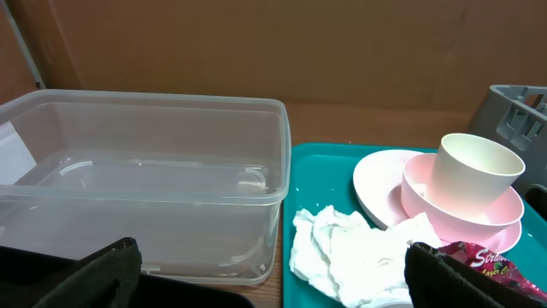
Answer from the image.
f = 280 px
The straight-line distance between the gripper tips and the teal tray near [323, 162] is 33.2 cm.
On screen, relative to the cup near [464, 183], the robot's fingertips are lower.
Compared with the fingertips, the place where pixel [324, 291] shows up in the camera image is lower.
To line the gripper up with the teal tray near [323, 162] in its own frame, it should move 7.4 cm to the right and 12.1 cm down.
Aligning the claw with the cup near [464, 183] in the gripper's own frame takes 19.1 cm to the right and 7.5 cm down.
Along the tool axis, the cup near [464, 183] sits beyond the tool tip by 16.4 cm.
